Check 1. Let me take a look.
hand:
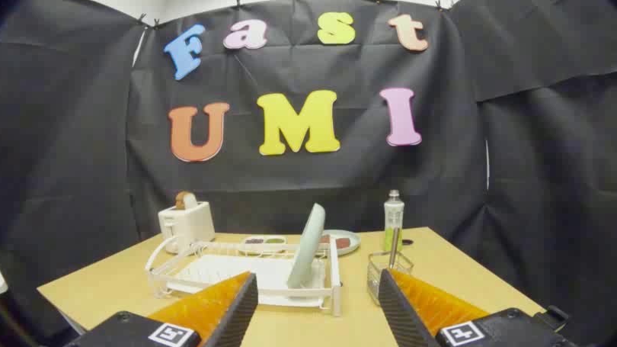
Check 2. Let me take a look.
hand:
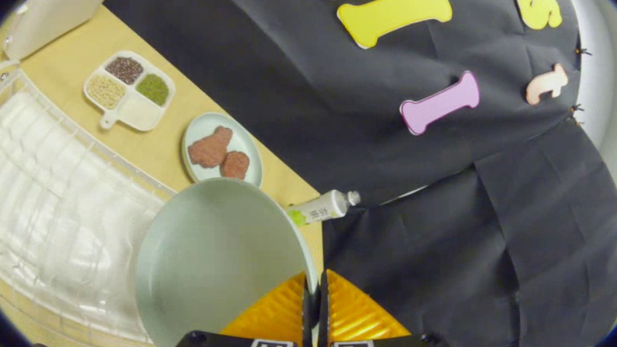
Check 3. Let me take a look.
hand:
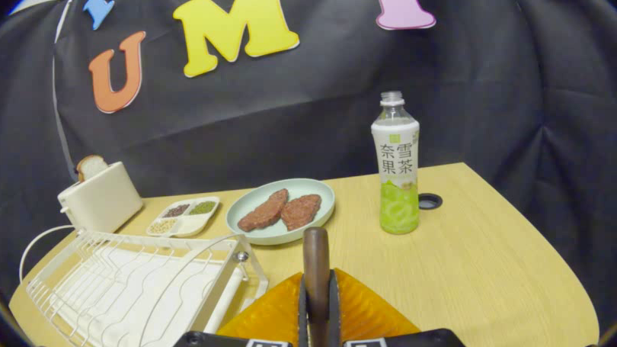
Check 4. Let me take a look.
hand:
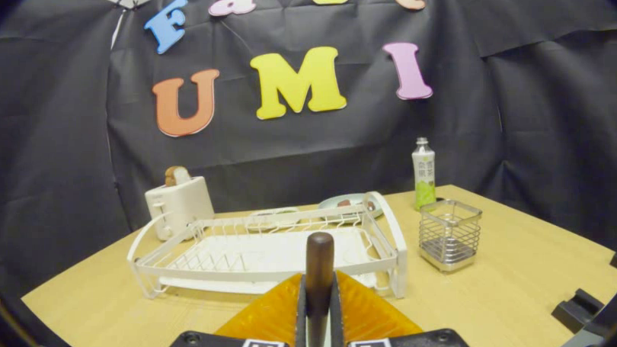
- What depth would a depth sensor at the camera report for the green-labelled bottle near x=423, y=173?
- 0.585 m
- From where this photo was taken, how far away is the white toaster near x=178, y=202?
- 0.558 m
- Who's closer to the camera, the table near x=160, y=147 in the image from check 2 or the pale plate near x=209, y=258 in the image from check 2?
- the pale plate
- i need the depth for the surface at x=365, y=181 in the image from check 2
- 0.971 m
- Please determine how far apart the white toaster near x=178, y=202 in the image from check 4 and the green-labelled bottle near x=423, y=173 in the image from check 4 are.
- 0.634 m
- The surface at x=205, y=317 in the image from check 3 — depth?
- 0.157 m
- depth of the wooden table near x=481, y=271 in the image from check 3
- 0.219 m
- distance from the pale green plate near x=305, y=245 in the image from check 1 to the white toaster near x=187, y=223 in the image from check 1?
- 0.444 m
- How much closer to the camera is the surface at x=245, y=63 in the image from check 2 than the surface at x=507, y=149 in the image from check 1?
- 0.266 m
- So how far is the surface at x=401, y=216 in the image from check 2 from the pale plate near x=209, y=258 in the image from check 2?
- 0.944 m
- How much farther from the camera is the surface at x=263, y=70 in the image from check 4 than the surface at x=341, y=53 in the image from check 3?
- 0.346 m
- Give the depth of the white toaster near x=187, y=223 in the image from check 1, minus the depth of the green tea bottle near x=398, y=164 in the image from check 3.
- 0.397 m
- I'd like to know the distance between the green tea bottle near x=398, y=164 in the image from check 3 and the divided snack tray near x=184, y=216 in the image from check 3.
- 0.436 m
